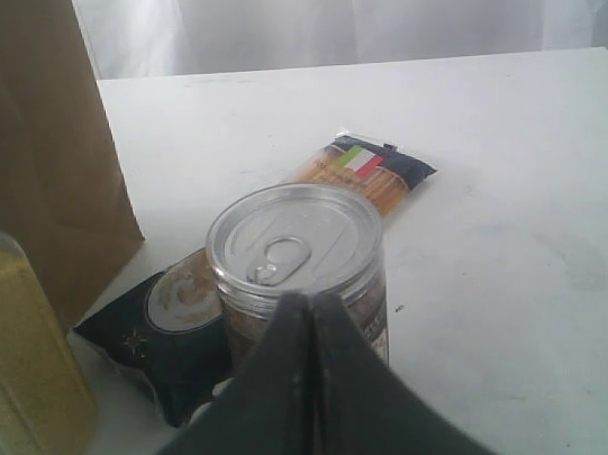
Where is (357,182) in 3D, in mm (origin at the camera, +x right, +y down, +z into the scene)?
(44, -37, 447)

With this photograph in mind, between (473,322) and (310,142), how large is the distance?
0.896 feet

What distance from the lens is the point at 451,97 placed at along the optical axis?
2.006ft

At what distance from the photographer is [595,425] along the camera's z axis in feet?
0.956

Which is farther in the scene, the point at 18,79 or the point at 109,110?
the point at 109,110

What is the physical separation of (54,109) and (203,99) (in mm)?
347

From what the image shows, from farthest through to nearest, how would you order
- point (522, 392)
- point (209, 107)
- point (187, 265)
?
point (209, 107) > point (187, 265) > point (522, 392)

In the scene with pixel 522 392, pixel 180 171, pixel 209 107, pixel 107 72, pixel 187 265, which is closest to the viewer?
pixel 522 392

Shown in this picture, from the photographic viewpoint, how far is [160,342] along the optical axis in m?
0.324

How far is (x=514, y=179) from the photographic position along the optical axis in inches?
18.55

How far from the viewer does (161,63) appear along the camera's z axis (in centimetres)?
82.1

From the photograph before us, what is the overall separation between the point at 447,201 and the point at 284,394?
1.299 feet

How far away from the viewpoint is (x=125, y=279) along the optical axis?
415 mm

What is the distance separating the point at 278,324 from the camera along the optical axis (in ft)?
0.340

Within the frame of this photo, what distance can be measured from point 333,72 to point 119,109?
10.71 inches

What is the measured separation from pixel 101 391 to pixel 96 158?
155 millimetres

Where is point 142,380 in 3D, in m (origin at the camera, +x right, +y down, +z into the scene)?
(-0.090, 0.085, 0.317)

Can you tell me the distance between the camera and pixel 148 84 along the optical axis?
28.87 inches

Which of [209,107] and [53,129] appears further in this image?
[209,107]

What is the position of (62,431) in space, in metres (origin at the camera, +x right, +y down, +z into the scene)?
(-0.121, 0.102, 0.288)

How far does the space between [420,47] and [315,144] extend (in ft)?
1.025

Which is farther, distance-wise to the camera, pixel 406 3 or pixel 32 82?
pixel 406 3

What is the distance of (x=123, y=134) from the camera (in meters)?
0.619
